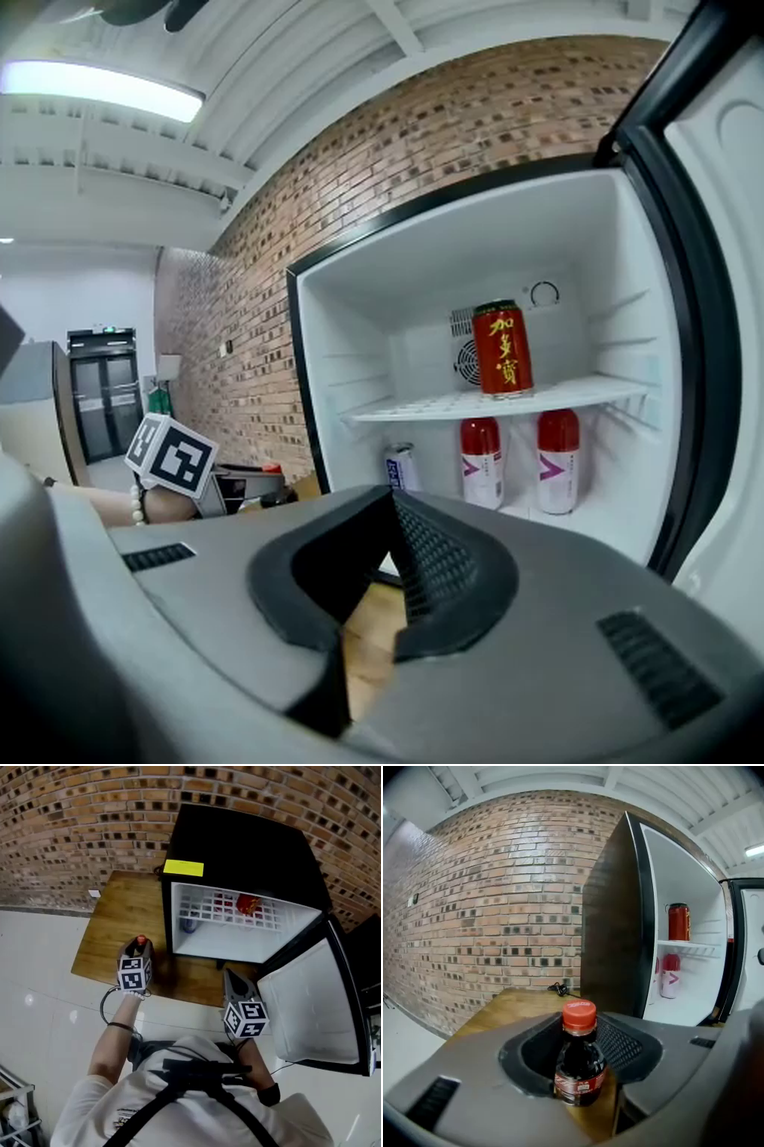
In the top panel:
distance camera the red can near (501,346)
23.1 cm
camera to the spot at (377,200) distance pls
73.3 cm
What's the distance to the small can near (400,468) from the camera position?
33.3 cm
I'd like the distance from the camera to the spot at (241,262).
131.8 cm
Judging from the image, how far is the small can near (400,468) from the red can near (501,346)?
22.6 cm
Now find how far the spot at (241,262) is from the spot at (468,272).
162.7 cm
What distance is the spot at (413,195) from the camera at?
65.5 cm
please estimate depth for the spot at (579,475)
27.6 cm
